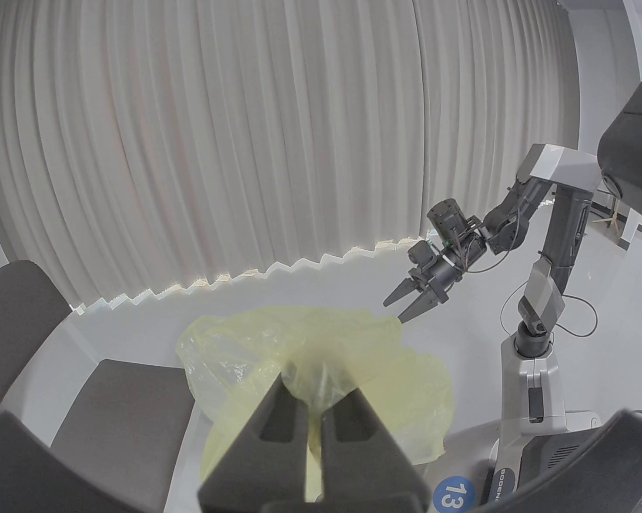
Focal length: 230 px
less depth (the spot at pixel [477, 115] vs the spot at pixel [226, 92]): the spot at pixel [226, 92]
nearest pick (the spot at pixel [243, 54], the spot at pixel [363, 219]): the spot at pixel [243, 54]
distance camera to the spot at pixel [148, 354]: 97.5cm
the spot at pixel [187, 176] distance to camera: 112.7cm
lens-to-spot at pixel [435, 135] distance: 130.4cm
